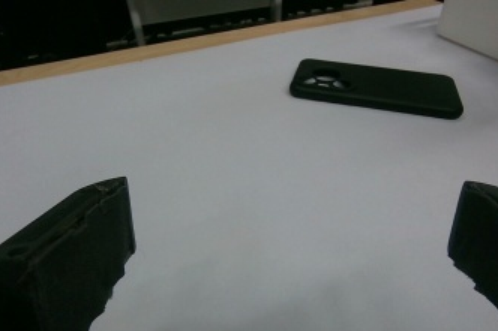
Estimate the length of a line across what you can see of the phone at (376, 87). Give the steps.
Real size ≈ 16.1 cm
Opposite edges: (294, 75), (459, 99)
Size in pixels = √((459 − 294)² + (99 − 75)²) = 167 px
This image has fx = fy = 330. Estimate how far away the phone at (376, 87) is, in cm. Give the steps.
Depth = focal length × real size / size in pixels = 330 × 16.1 / 167 = 31.8 cm
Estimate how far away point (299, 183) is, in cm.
23.8
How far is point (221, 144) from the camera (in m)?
0.271
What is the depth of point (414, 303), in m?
0.172
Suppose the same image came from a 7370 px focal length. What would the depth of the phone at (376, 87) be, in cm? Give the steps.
Depth = focal length × real size / size in pixels = 7370 × 16.1 / 167 = 710.5 cm
